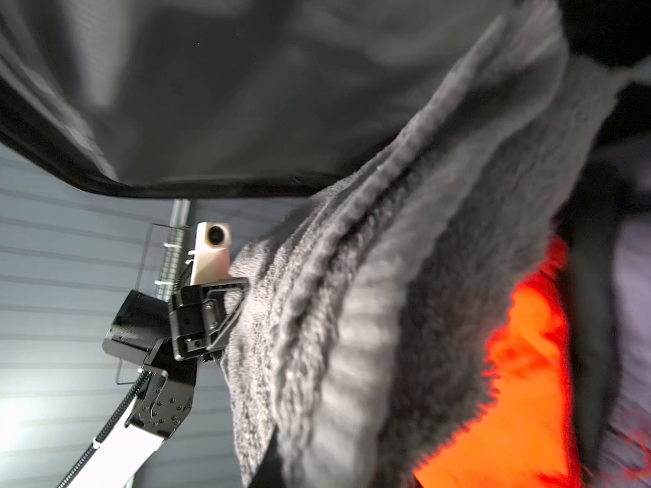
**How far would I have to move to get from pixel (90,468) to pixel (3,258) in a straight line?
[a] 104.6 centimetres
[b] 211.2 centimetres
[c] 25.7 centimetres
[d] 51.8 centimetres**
[d]

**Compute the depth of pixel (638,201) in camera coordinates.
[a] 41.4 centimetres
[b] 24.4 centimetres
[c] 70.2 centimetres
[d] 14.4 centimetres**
[d]

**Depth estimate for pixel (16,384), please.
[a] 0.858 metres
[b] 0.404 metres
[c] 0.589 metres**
[c]

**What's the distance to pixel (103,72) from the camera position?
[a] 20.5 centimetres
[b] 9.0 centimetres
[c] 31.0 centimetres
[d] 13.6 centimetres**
[d]

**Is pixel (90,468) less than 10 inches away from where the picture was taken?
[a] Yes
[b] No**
[b]

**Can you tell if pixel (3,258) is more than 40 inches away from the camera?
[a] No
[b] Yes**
[a]

